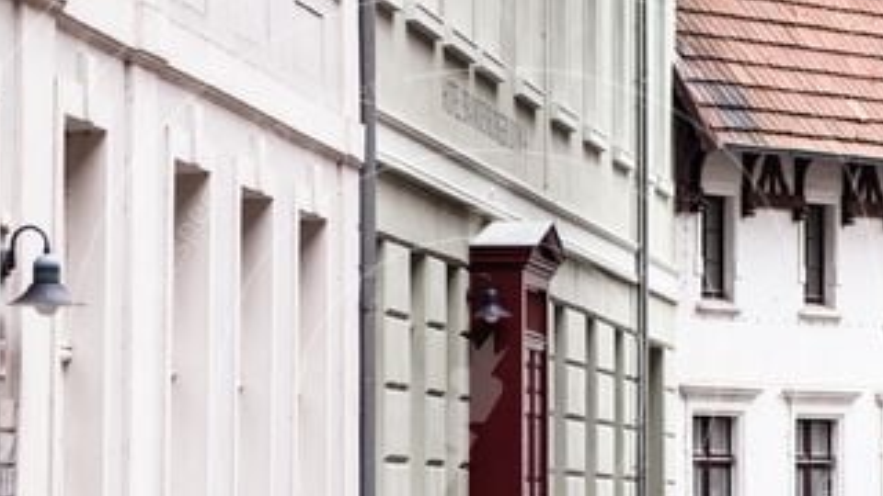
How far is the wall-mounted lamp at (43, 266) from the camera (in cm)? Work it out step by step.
Endpoints: (19, 224), (46, 316)
Actual size ≈ 38.2 cm
Size in the image = √((46 − 19)² + (316 − 224)²) = 96 px
Focal length ≈ 4070 px
Distance from the camera = focal length × actual size ÷ size in the image = 4070 × 38.2 ÷ 96 = 1619.5 cm
